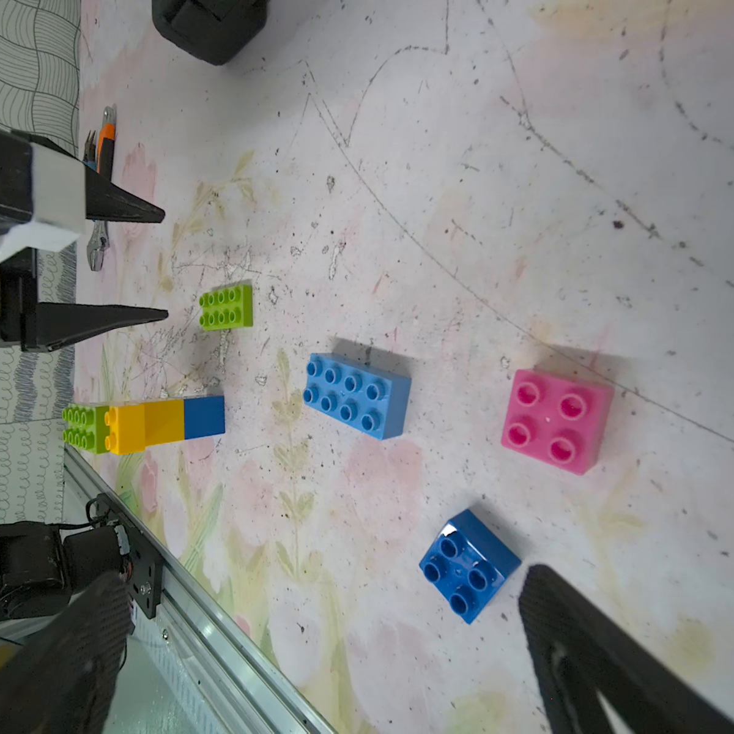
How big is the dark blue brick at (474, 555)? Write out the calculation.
Actual span ≈ 3.7 cm
Opposite edges: (440, 592), (495, 535)
Span in the image = √((495 - 440)² + (592 - 535)²) = 79 px
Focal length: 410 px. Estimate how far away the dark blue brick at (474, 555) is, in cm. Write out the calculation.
Depth = focal length × actual span / span in the image = 410 × 3.7 / 79 = 19.2 cm
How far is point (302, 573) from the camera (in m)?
0.296
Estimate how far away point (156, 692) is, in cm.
46.4
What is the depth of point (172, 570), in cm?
44.3
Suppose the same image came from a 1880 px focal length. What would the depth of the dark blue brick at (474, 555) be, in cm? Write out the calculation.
Depth = focal length × actual span / span in the image = 1880 × 3.7 / 79 = 88.1 cm
